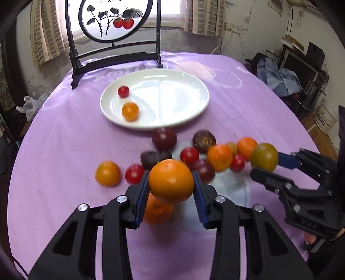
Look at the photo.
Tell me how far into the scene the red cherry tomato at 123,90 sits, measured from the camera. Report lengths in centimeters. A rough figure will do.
30 cm.
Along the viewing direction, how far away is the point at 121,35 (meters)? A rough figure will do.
Around 0.33 m.
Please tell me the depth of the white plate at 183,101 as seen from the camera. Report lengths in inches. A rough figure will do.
That's 12 in.
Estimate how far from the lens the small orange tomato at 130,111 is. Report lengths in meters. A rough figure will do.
Close to 0.24 m.
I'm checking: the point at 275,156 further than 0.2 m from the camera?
no
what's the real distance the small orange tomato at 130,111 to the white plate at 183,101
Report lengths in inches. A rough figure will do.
It's about 5 in.
